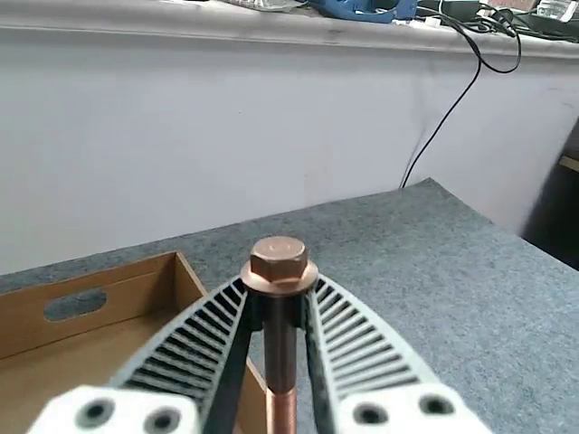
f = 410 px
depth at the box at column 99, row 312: 0.374 m
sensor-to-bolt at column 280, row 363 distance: 0.123 m
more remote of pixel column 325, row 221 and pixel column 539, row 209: Pixel column 539, row 209
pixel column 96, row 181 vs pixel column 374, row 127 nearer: Pixel column 96, row 181
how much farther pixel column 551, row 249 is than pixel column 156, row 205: 0.801 m
